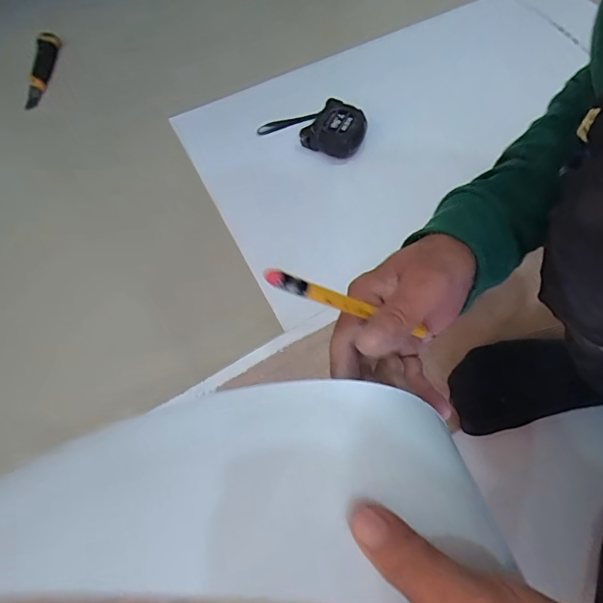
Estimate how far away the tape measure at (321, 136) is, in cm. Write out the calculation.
Edges: (262, 125), (355, 153)
Actual size ≈ 15.1 cm
Size in pixels = sqrt((355 - 262)^2 + (153 - 125)^2) = 97 px
Focal length ≈ 430 px
Distance = focal length * actual size / size in pixels = 430 * 15.1 / 97 = 66.9 cm
